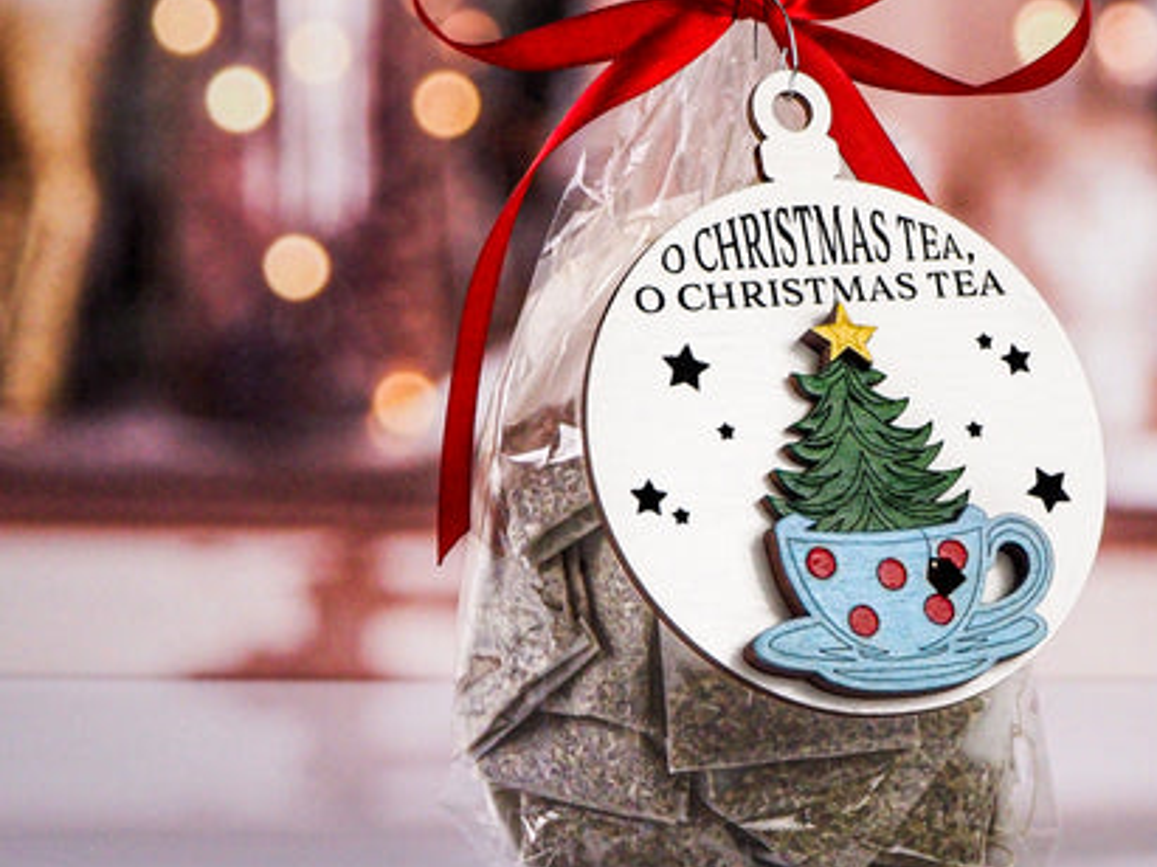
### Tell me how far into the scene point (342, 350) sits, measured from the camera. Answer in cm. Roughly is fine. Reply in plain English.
Seen from the camera, point (342, 350) lies at a depth of 71 cm.

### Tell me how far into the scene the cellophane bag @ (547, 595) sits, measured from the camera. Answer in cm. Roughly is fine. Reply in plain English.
Seen from the camera, the cellophane bag @ (547, 595) lies at a depth of 53 cm.

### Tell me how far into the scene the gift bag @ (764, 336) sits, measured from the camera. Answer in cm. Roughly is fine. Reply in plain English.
Seen from the camera, the gift bag @ (764, 336) lies at a depth of 53 cm.

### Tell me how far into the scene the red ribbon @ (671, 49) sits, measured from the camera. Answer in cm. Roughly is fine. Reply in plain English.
Seen from the camera, the red ribbon @ (671, 49) lies at a depth of 57 cm.

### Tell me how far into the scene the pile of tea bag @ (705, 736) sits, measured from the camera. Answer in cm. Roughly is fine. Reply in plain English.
Seen from the camera, the pile of tea bag @ (705, 736) lies at a depth of 51 cm.

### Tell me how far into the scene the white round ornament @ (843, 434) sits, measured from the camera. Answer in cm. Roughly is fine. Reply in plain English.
Seen from the camera, the white round ornament @ (843, 434) lies at a depth of 52 cm.

